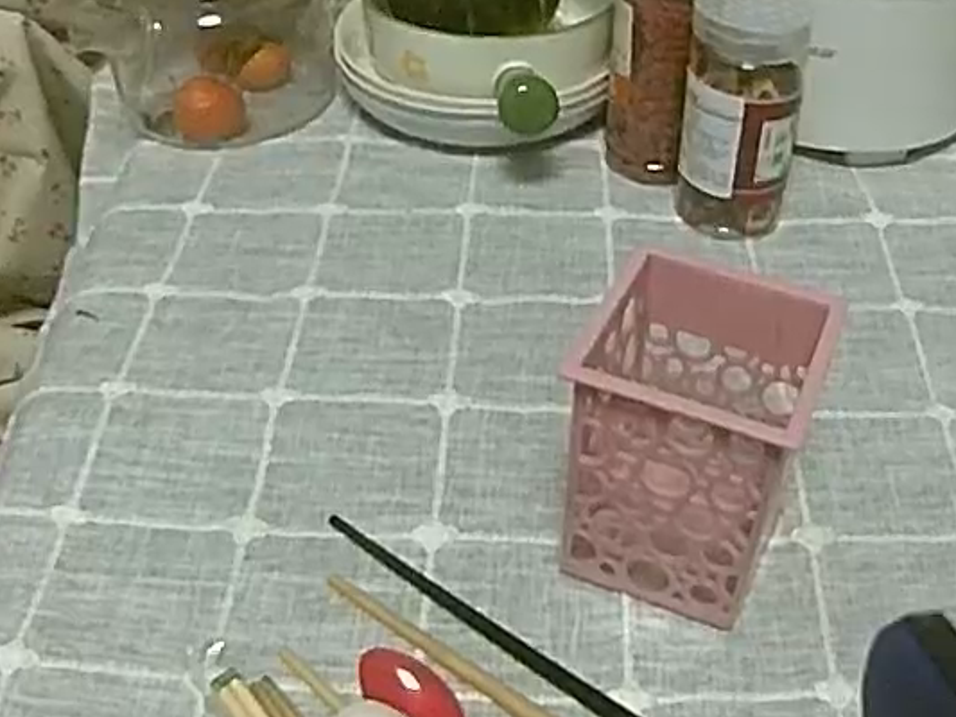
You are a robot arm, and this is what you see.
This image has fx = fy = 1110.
Operator: Rotate the picture 90 degrees anticlockwise: which edge, bottom or top, is the pink basket at (635,495) now closer to?
Robot: Top.
Operator: Turn this picture through a half turn: is the pink basket at (635,495) then on the right or left of it?
Robot: Left.
